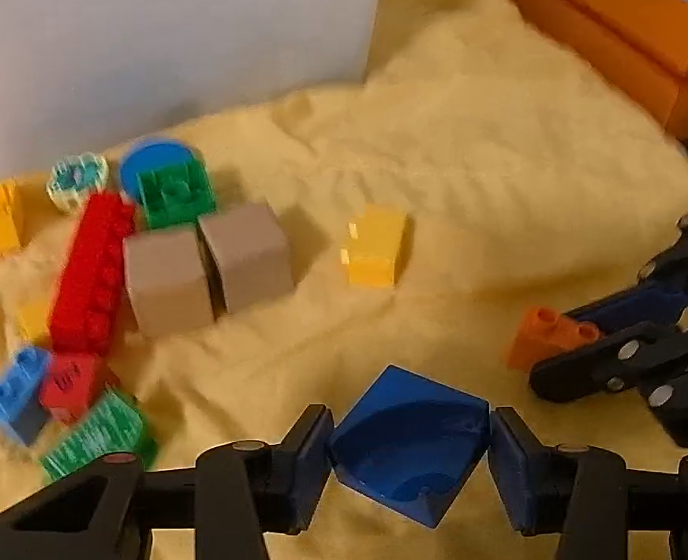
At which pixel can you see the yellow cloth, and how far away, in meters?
[490, 170], 0.291 meters

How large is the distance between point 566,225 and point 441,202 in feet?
0.201

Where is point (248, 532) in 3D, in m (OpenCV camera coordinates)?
(-0.014, 0.035, 0.077)

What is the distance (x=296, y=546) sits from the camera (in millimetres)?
161

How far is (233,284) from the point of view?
0.218 meters

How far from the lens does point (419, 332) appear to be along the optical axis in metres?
0.221

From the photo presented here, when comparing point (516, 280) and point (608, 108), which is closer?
point (516, 280)

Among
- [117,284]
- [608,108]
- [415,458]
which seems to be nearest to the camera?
[415,458]

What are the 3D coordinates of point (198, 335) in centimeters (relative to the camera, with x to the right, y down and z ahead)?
(-5.6, 2.1, 21.9)

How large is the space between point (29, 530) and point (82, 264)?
14.9 cm

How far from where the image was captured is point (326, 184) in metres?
0.277

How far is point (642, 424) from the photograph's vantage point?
191 millimetres

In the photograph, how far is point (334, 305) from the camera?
0.758 ft

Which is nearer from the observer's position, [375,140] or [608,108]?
[375,140]

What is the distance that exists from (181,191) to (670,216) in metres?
0.243

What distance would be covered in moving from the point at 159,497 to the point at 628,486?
79mm

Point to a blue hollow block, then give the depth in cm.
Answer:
[407,450], 13.5 cm

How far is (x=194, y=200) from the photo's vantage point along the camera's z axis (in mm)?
249

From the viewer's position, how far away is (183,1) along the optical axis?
0.254 metres
